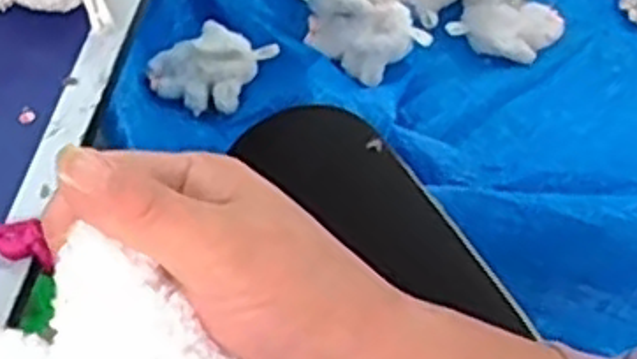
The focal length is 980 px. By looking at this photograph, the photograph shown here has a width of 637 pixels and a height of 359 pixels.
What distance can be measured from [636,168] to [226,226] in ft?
2.971

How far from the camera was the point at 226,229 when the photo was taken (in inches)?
11.93

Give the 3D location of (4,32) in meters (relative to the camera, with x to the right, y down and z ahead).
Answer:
(-0.169, -0.079, 0.514)

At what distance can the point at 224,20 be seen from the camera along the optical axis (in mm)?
1234

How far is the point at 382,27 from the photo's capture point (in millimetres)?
1172

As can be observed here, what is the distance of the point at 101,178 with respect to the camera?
0.956 ft

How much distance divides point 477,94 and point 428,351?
2.968ft

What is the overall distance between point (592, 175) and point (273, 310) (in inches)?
34.93

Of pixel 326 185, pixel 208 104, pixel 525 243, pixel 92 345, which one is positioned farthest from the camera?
pixel 208 104

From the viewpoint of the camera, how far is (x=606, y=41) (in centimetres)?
127.2

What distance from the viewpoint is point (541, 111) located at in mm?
1192

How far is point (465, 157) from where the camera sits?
1.132 metres

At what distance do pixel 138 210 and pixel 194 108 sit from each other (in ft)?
2.910

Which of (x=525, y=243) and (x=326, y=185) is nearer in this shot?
(x=326, y=185)

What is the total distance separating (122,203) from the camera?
0.957 ft

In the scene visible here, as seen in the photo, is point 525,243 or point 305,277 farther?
point 525,243

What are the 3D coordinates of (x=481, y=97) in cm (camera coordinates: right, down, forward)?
(19.2, -9.7, 120.4)

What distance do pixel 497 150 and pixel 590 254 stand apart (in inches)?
8.73

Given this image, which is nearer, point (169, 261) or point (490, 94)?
point (169, 261)

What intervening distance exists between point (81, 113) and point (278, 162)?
18.6 cm

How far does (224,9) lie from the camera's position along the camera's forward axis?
1.244m

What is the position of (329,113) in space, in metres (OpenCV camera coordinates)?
(0.007, -0.042, 0.626)

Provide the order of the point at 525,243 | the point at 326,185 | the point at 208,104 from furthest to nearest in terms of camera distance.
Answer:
1. the point at 208,104
2. the point at 525,243
3. the point at 326,185
